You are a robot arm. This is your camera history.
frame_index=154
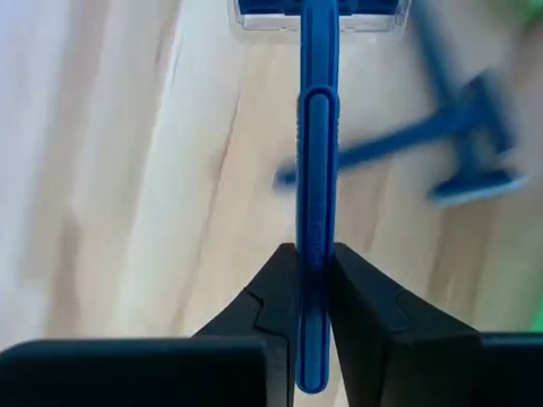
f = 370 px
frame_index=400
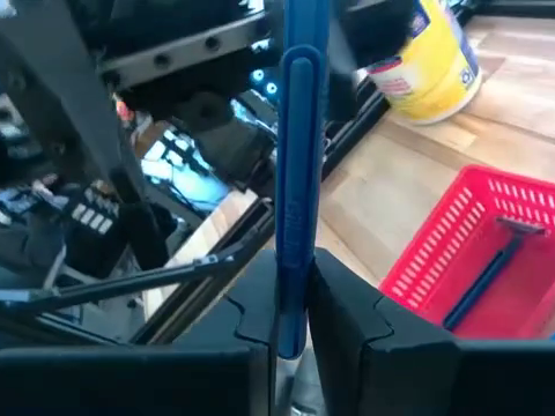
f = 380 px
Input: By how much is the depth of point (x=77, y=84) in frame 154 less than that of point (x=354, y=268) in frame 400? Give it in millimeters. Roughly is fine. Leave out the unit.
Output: 204
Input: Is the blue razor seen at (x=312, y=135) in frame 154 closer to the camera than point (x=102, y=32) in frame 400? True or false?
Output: true
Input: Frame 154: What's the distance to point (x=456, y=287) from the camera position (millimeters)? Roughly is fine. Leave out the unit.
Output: 189
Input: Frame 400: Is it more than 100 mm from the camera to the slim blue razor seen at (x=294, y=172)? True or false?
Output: false
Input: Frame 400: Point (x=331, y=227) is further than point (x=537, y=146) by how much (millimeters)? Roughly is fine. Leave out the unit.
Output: 130
